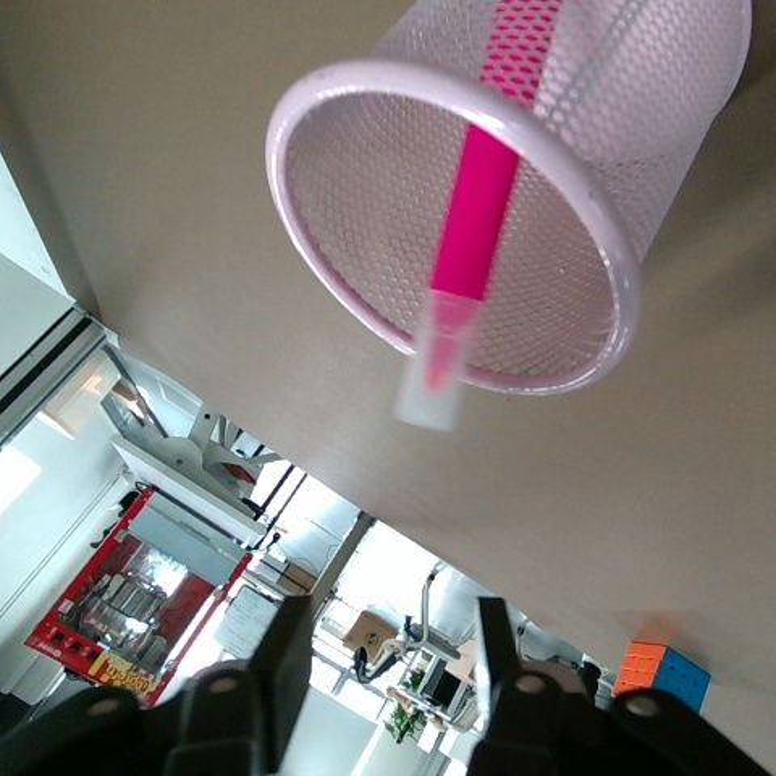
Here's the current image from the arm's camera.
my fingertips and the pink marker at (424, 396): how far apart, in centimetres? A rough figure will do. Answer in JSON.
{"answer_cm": 7}
